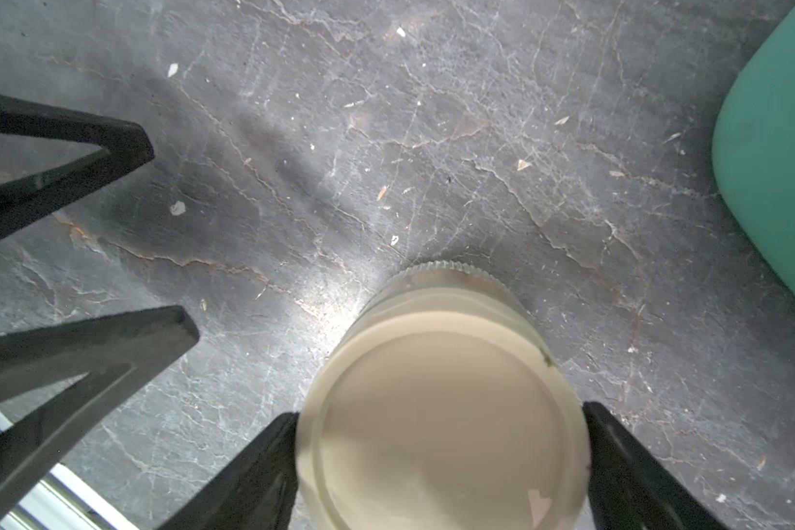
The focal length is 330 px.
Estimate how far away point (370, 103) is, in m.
0.149
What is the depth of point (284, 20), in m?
0.146
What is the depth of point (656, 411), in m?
0.160
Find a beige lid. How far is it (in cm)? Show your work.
Pixel: (446, 459)
Edge pixels: (300, 421), (582, 421)
Size in pixels = 582 - 300 = 282 px
Real size: about 7.1 cm
Distance = focal length * real size / size in pixels = 330 * 7.1 / 282 = 8.3 cm
